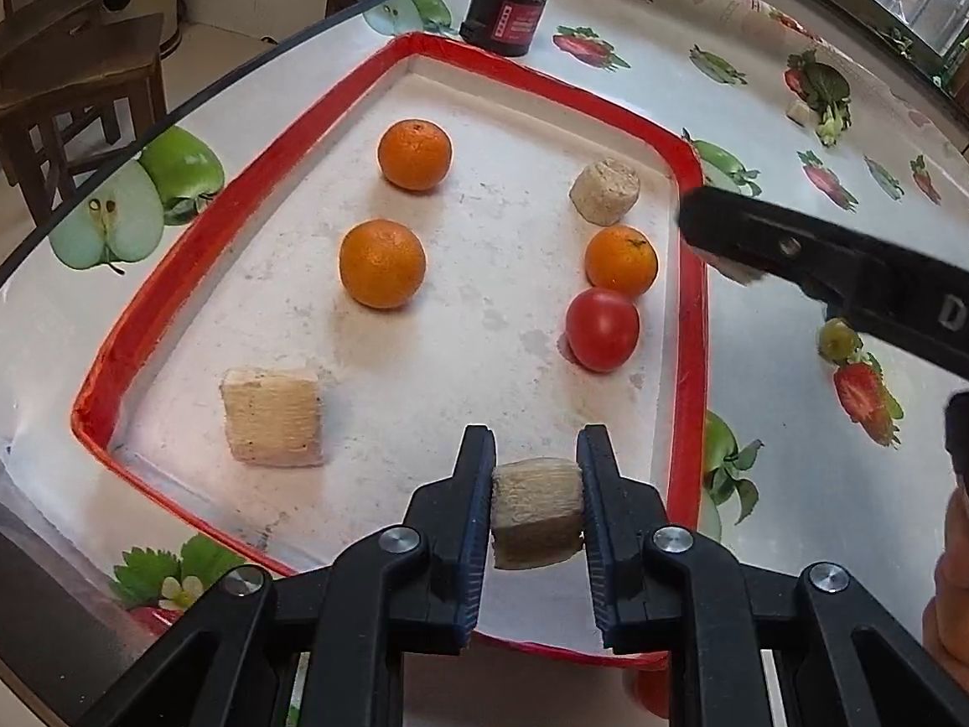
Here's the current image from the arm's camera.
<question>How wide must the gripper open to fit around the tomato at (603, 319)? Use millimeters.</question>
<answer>30 mm.</answer>
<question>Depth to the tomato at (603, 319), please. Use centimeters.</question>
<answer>20.5 cm.</answer>
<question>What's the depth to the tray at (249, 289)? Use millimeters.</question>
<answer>187 mm.</answer>
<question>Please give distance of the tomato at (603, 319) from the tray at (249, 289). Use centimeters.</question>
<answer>14.4 cm.</answer>
